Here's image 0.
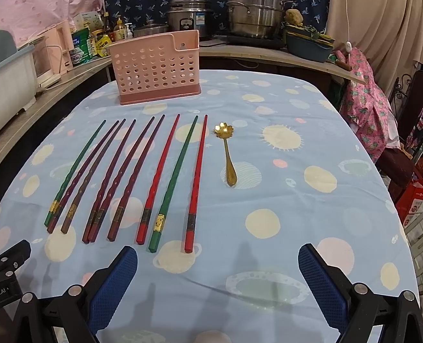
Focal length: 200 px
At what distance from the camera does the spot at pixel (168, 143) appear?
281 mm
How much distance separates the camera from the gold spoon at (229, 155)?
265 mm
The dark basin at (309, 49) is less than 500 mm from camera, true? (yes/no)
No
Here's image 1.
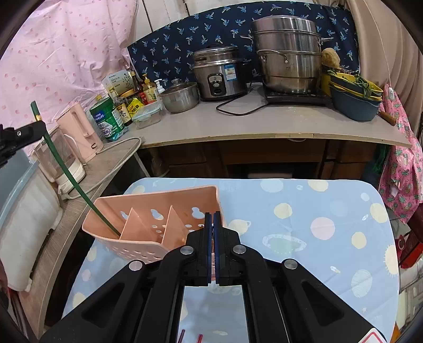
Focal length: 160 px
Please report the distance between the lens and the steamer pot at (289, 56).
396 mm
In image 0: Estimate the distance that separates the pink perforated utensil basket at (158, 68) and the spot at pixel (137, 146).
191 mm
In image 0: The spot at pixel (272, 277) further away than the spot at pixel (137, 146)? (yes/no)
No
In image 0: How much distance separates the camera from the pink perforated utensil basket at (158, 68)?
362 mm
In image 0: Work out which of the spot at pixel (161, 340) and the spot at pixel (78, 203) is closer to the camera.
The spot at pixel (161, 340)
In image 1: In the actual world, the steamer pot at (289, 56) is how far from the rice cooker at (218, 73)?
311 mm
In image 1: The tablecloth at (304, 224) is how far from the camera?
245 mm
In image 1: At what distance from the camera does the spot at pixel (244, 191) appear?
337 mm
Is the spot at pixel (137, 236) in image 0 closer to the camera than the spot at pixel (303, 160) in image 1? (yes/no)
Yes
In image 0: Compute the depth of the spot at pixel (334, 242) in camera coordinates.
168 mm
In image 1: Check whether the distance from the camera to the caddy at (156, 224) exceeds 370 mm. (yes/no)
No
